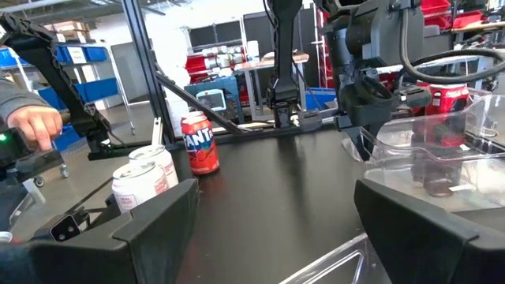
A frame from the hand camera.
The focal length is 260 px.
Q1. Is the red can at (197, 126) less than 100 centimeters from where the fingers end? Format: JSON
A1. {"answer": true}

